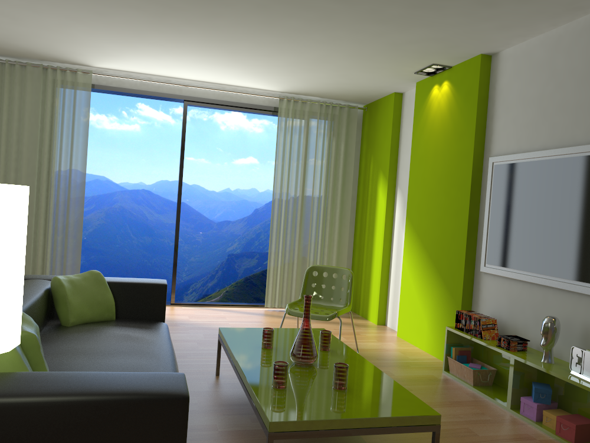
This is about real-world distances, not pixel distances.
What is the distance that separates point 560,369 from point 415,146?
2.74 m

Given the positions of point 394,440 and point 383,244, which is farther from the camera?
point 383,244

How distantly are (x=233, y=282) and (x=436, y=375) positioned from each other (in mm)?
8778

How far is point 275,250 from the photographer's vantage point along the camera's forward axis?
20.8 feet

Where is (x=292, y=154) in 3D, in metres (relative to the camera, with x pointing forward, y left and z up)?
(6.41, 0.03, 0.82)

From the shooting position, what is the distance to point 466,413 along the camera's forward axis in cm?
338

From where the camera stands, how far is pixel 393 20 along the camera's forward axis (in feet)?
12.3

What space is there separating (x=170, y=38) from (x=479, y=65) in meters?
2.63

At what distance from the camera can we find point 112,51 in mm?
5049

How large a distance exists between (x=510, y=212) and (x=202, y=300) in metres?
9.50

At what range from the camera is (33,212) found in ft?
18.5

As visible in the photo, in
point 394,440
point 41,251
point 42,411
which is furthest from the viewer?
point 41,251

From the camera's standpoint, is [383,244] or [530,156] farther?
[383,244]

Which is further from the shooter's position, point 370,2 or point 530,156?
point 530,156

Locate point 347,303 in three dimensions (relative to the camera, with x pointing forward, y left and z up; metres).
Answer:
(4.48, -0.45, -0.71)

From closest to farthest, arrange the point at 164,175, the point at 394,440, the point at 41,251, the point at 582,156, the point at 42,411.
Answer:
the point at 42,411, the point at 394,440, the point at 582,156, the point at 41,251, the point at 164,175

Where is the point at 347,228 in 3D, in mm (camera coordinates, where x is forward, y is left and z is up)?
(6587, -665, -86)

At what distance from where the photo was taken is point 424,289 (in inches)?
196

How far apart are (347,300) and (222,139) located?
28.3 feet

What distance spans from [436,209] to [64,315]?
10.7 feet

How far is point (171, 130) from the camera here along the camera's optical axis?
39.8 ft

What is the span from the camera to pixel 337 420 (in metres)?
2.25

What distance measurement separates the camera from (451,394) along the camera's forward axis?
374cm
